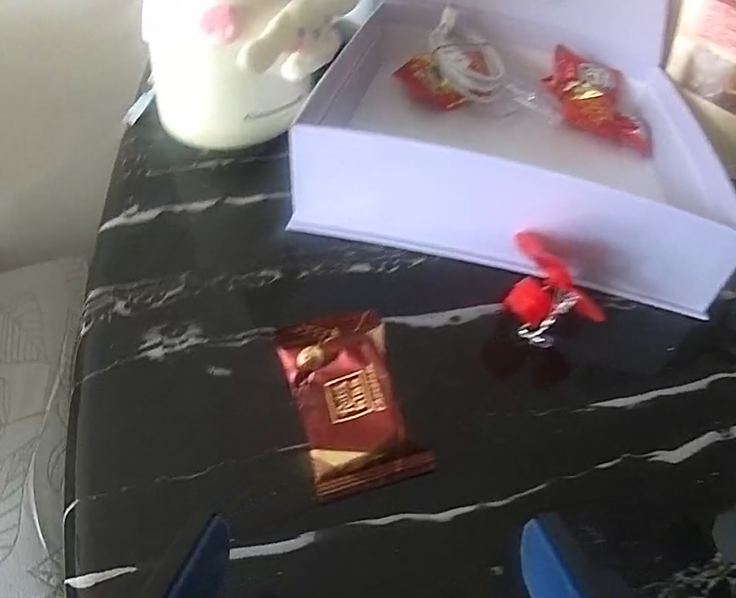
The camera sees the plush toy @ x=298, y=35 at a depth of 24.0 cm.
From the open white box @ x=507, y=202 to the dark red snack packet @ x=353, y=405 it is 11.0 cm.
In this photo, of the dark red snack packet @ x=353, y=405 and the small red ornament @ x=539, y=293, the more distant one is the small red ornament.
